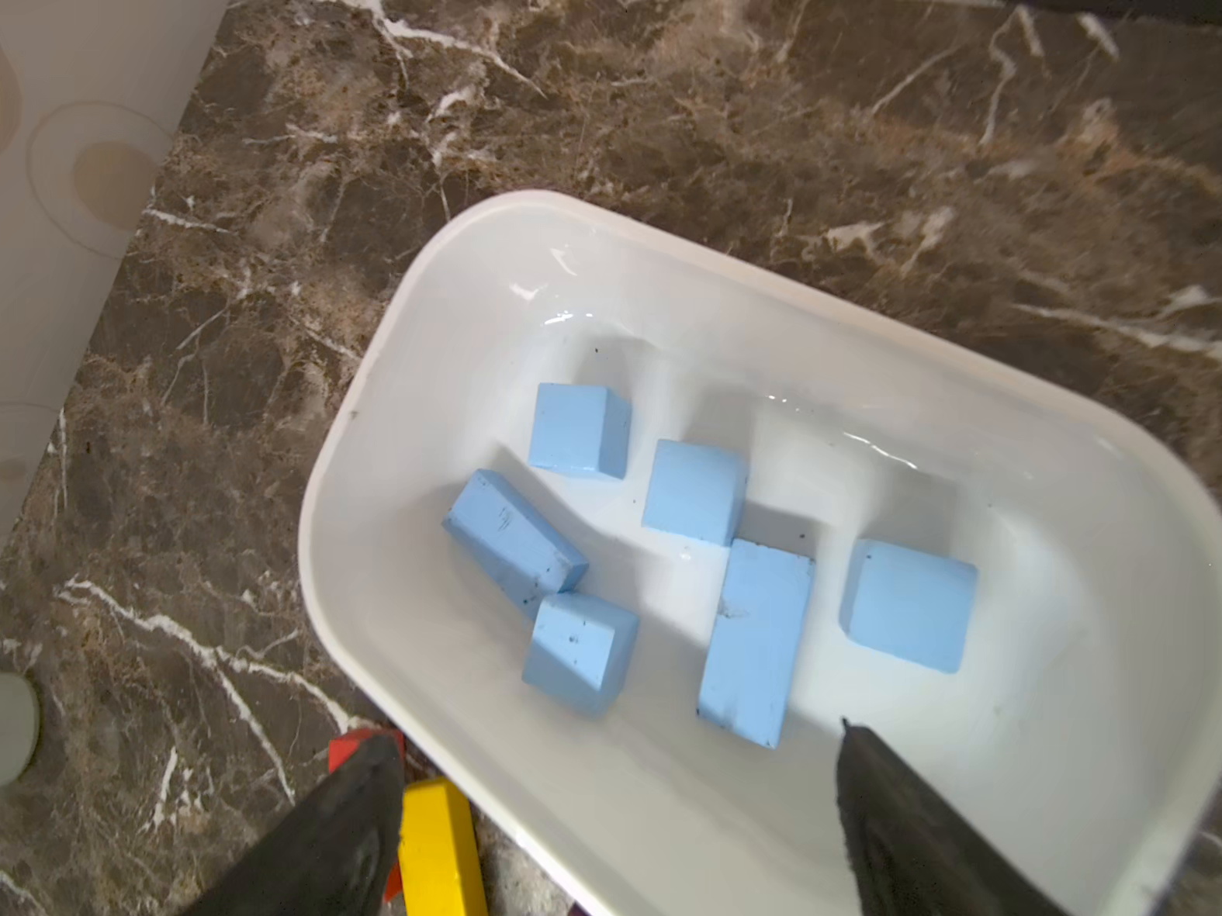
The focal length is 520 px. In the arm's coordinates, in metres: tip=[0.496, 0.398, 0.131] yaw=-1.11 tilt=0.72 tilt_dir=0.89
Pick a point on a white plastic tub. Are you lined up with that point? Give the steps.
White plastic tub: at (361, 451)
Going straight down, the gripper lands at: (713, 666)
Gap right in the image: about -0.125 m
Gap up in the image: about 0.072 m
Image right, in the arm's axes = (cos(yaw), sin(yaw)) = (cos(-1.11), sin(-1.11)) = (0.445, -0.896)
Image up, in the arm's axes = (-sin(yaw), cos(yaw)) = (0.896, 0.445)
Move = gap right * image right + gap up * image up = -0.125 * (0.445, -0.896) + 0.072 * (0.896, 0.445) = (0.009, 0.144) m
Target = tip + move = (0.496, 0.398) + (0.009, 0.144) = (0.505, 0.542) m
Distance to move = sqrt(0.009^2 + 0.144^2) = 0.144 m
Lined up (within 0.02 m)? 0.144 >= 0.02, so no
